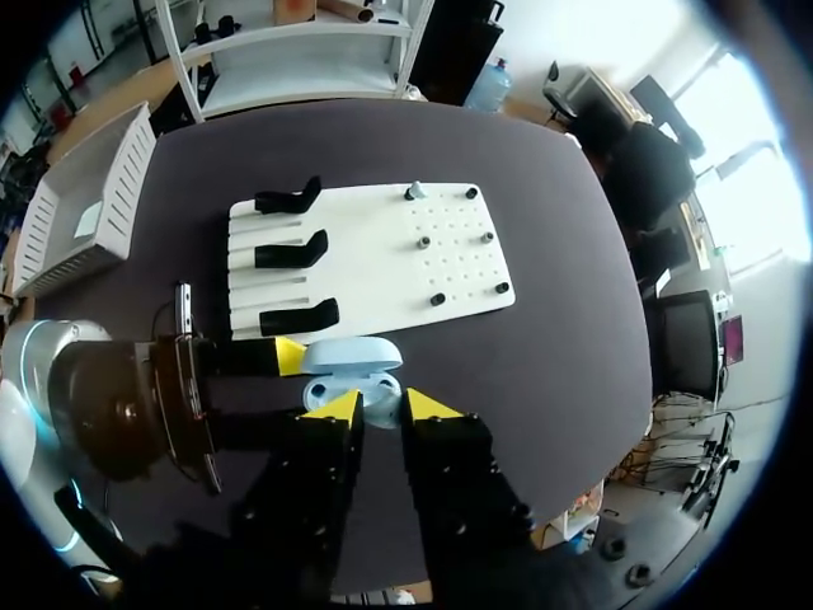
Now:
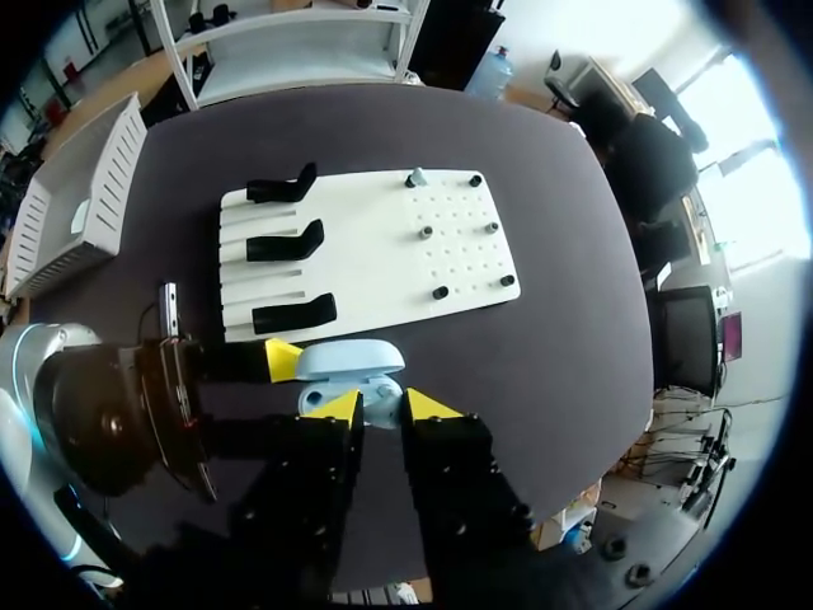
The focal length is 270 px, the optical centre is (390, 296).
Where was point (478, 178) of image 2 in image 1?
[474, 190]
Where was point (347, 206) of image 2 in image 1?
[349, 217]
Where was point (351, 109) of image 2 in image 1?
[353, 125]
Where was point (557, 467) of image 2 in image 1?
[555, 470]
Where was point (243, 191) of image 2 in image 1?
[251, 202]
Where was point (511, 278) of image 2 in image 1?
[506, 286]
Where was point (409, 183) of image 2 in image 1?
[408, 196]
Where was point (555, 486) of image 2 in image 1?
[554, 489]
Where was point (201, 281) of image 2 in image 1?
[209, 286]
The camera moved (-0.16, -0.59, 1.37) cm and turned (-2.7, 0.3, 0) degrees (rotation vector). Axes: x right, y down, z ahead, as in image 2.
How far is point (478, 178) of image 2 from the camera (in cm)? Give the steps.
In image 1: (474, 190)
Lens distortion: too large to triangulate
Depth by eye ≈ 27.9 cm
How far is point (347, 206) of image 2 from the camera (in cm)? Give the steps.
In image 1: (349, 217)
Lens distortion: small
Corrected for the turn = (349, 217) rotated by (2.7, -0.3, 0) degrees = (347, 203)
Parallax in y = 203 − 206 = -3 px, too small to triangulate
Depth by eye ≈ 24.8 cm
